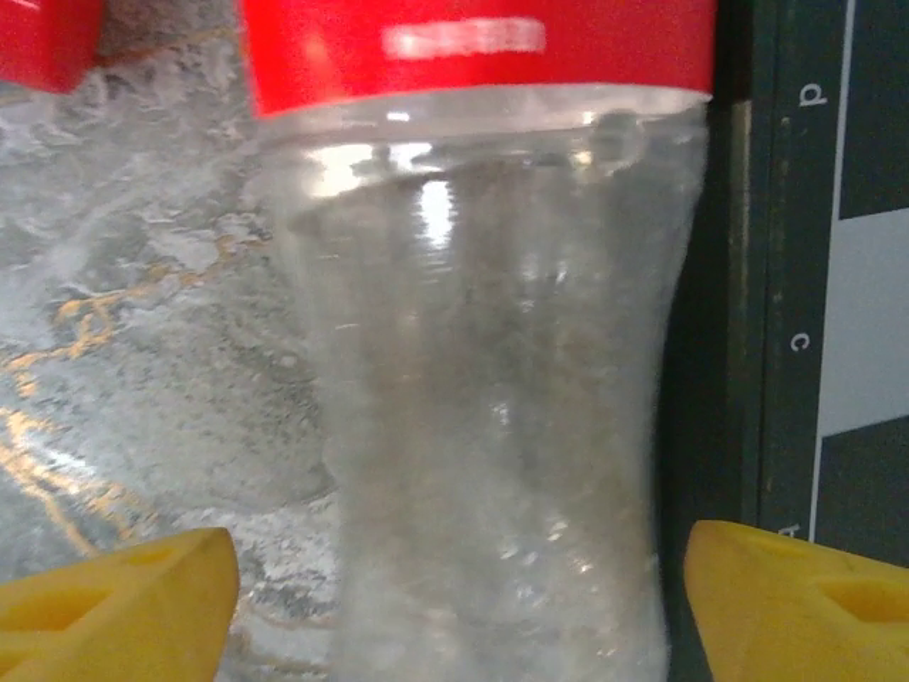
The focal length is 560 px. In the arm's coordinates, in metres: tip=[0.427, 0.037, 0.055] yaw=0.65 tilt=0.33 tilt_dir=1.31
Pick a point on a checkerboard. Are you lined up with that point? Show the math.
Checkerboard: at (852, 354)
Going straight down, the gripper lands at: (418, 456)
Offset right in the picture ≈ 0.072 m
Offset up in the picture ≈ 0.030 m
Picture right, in the arm's axes = (cos(yaw), sin(yaw)) = (cos(0.65), sin(0.65)) = (0.796, 0.605)
Picture up, in the arm's axes = (-sin(yaw), cos(yaw)) = (-0.605, 0.796)
Move = offset right × picture right + offset up × picture up = 0.072 × (0.796, 0.605) + 0.030 × (-0.605, 0.796) = (0.039, 0.067) m
Goal = tip + move = (0.427, 0.037) + (0.039, 0.067) = (0.466, 0.104) m
Length of the move = √(0.039² + 0.067²) = 0.078 m
Lined up (within 0.02 m)? 0.078 ≥ 0.02, so no
